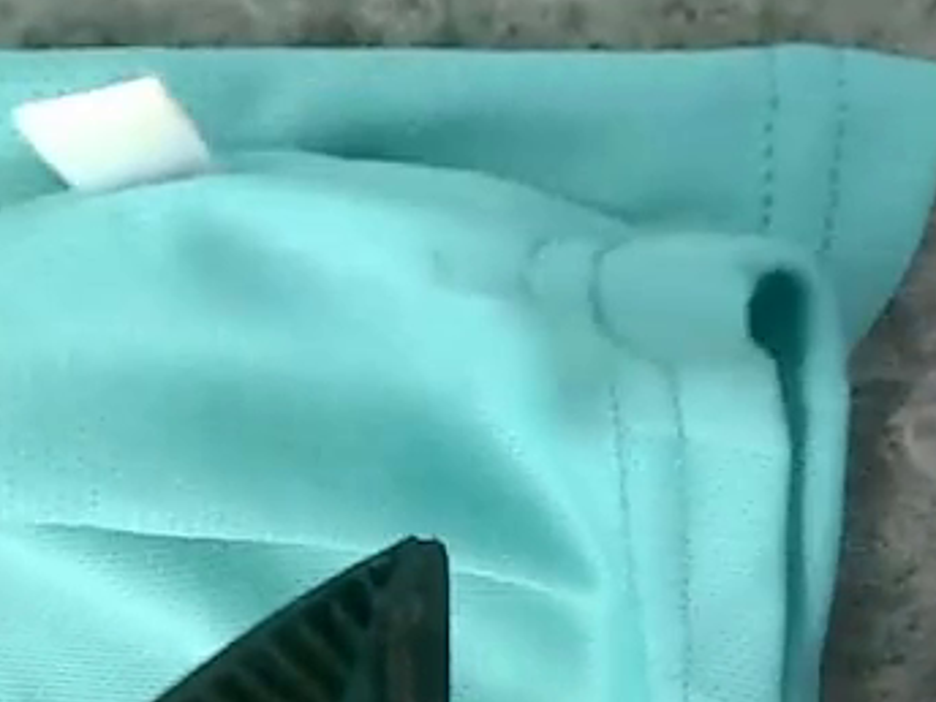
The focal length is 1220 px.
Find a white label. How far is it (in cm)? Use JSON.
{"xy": [110, 129], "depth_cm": 12.9}
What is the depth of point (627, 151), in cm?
13.2
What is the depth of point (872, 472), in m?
0.161
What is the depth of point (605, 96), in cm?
12.8
